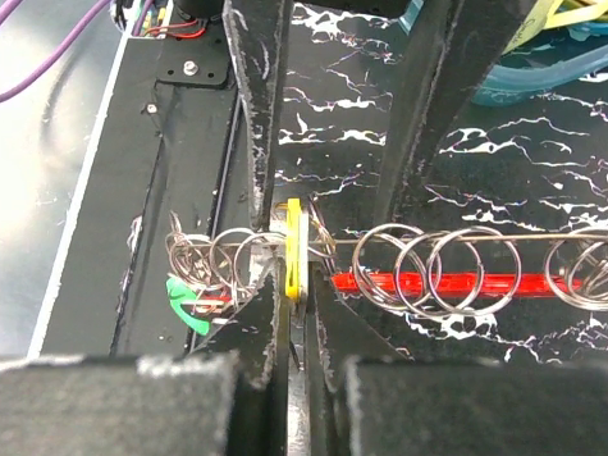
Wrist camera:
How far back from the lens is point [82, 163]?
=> Approx. 18.2 inches.
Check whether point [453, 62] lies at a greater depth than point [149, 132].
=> No.
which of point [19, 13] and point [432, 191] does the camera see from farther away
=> Point [19, 13].
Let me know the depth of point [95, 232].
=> Approx. 17.3 inches.
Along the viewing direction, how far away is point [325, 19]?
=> Approx. 19.8 inches.
